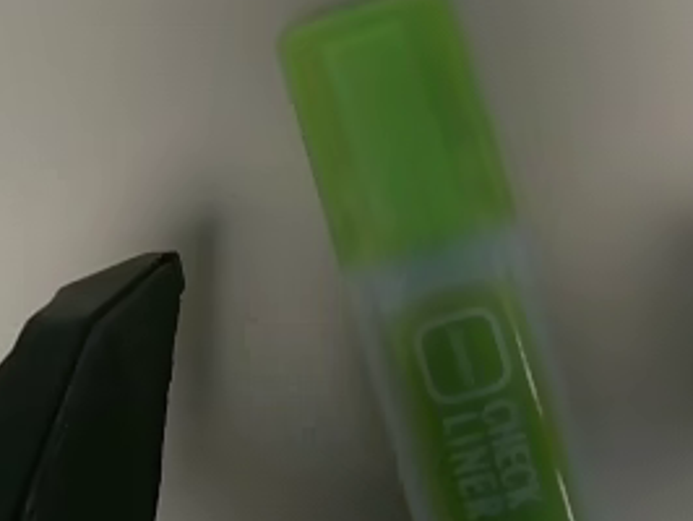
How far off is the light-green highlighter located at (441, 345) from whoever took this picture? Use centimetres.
13.2 cm

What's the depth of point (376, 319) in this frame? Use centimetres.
13.4 cm

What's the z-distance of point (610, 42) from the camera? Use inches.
5.6 in

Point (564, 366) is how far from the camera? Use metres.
0.142 m

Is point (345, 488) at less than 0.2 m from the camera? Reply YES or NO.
YES

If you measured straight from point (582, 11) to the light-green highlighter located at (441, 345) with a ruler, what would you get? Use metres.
0.051 m

